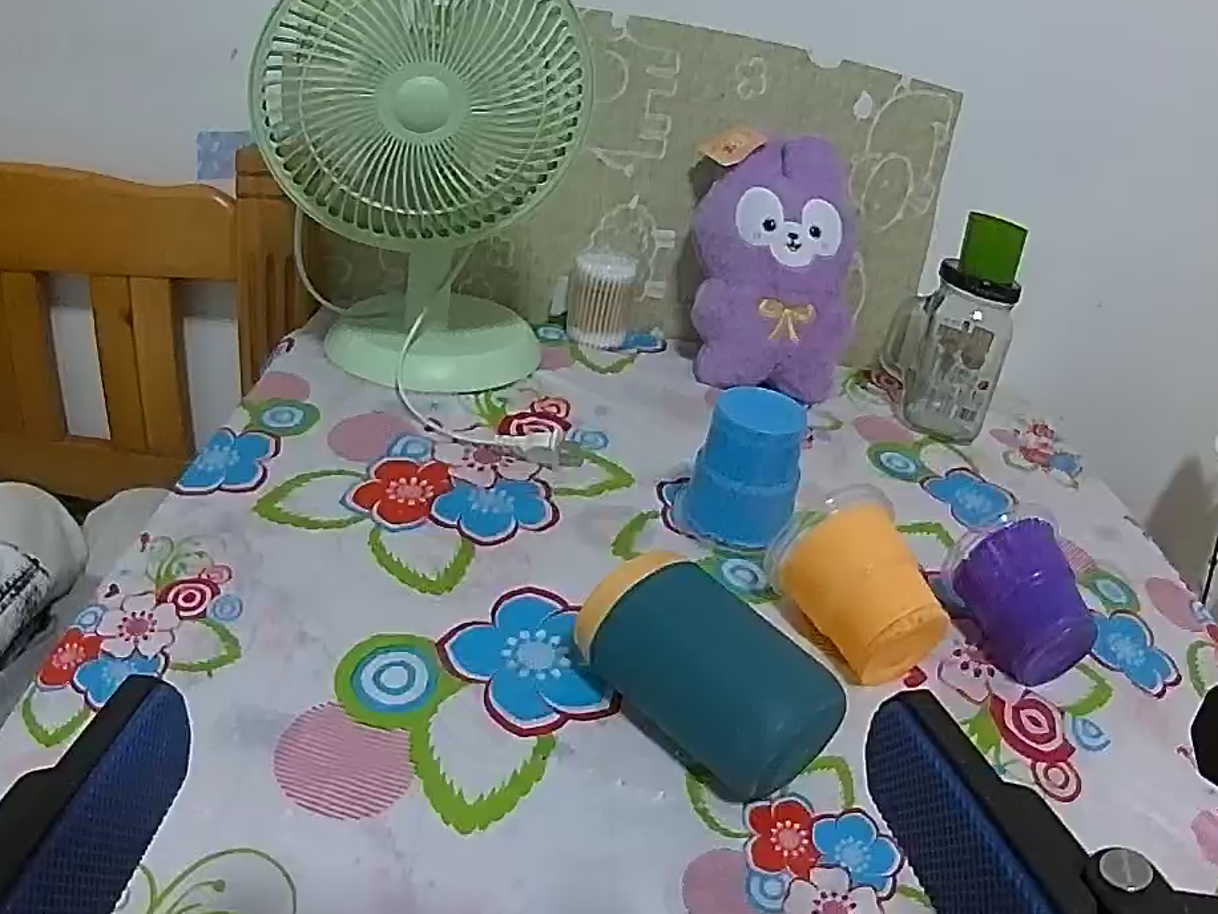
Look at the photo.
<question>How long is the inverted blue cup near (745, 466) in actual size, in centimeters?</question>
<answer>9.3 centimeters or so.</answer>
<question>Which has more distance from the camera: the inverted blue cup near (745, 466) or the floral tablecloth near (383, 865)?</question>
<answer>The inverted blue cup is the more distant one.</answer>
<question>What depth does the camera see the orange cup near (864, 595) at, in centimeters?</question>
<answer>Close to 35.8 centimeters.</answer>
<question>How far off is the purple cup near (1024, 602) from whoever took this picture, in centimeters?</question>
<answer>36.0 centimeters, roughly.</answer>
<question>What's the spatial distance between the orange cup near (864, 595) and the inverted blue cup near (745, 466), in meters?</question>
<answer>Approximately 0.104 meters.</answer>
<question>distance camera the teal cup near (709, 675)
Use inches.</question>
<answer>It's about 12.0 inches away.</answer>
